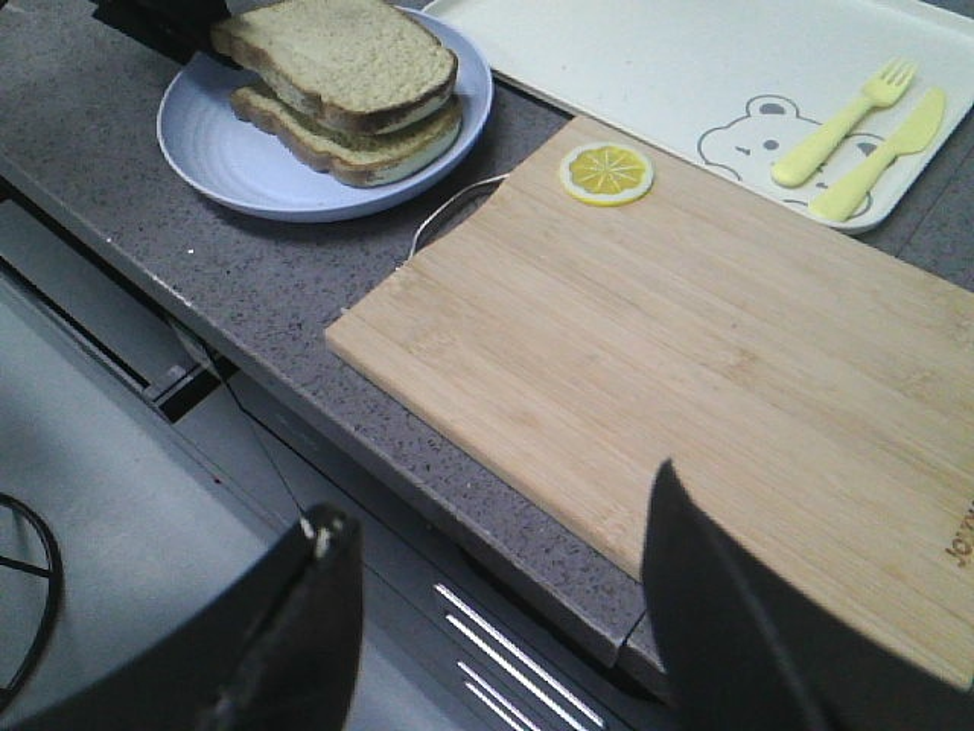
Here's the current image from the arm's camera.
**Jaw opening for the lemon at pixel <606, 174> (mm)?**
57 mm

